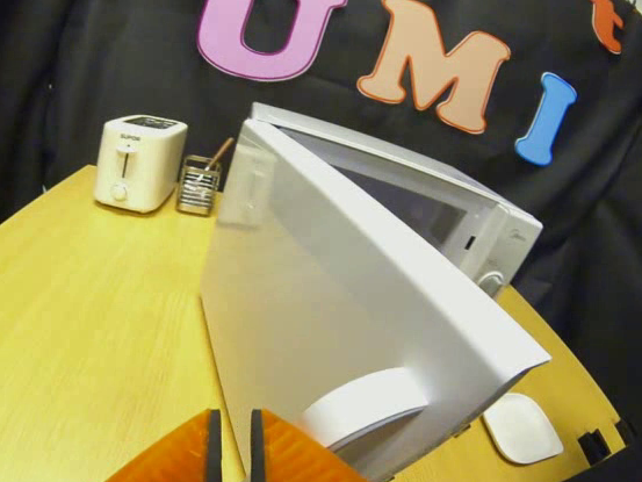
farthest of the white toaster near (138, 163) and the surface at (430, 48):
surface at (430, 48)
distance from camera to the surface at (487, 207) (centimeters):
46
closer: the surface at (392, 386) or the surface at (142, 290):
surface at (392, 386)
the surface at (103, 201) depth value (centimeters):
53
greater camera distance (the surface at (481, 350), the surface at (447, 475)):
surface at (447, 475)
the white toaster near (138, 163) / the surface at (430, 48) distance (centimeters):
67
